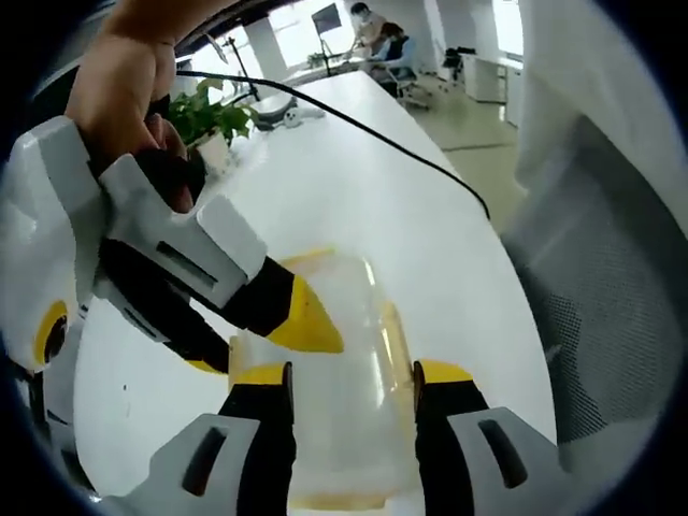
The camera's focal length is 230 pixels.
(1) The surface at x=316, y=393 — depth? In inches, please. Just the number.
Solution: 6.8
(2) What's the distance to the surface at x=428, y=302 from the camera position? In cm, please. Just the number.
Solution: 20.3
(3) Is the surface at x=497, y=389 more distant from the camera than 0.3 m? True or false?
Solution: false
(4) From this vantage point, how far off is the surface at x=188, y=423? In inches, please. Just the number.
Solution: 6.4
